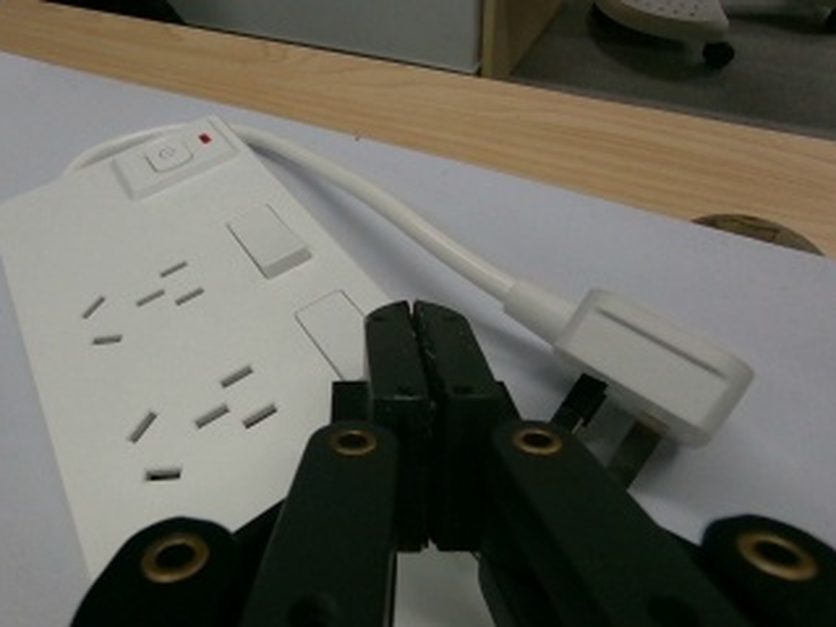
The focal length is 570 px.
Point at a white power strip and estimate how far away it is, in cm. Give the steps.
Location: (163, 340)
Edges: (36, 377), (369, 278)
Apparent size = sqrt((369 - 36)^2 + (377 - 278)^2) = 347 px
Physical size ≈ 8.6 cm
Depth = focal length * physical size / apparent size = 570 * 8.6 / 347 = 14.1 cm
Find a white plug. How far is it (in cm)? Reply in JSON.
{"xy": [651, 359], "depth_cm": 11.2}
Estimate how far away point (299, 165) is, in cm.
22.1
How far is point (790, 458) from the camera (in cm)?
13.0
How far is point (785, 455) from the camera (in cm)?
13.1
